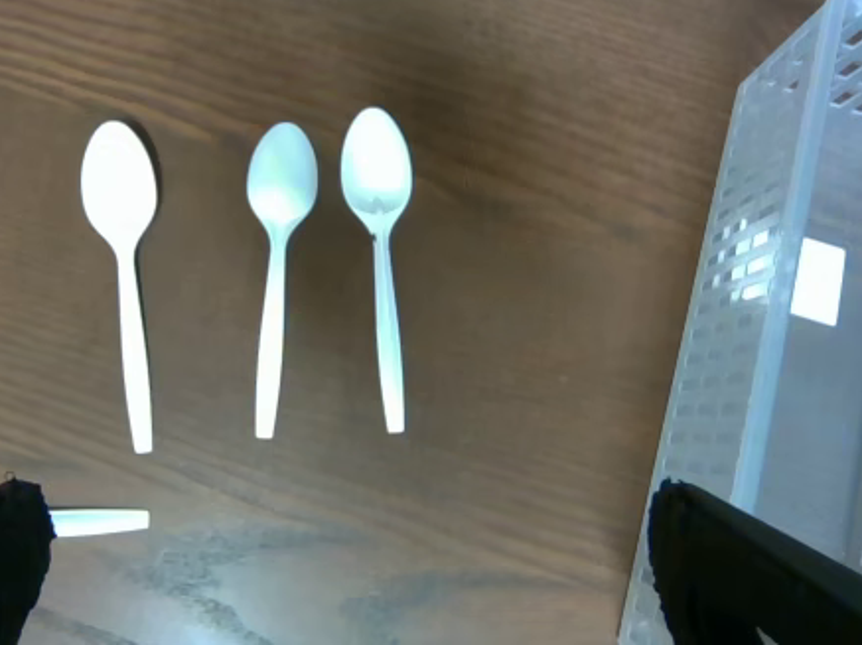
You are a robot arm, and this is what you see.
Query: Tell me how much farther the gripper must advance to line up with the white basket seen at <817, 427>. I need it in mm.
Result: Looks like 197 millimeters.
Query: The white spoon seen at <121, 182>, relative to the gripper: left side or right side?
Result: I'm going with left.
Query: how far is the white spoon seen at <121, 182> in front of gripper along the direction its pointing
I need it in mm.
Result: Roughly 252 millimeters.
Query: How should I move, left or right, to get my gripper in line with the white basket seen at <817, 427>?
Result: For the white basket seen at <817, 427>, it's right.
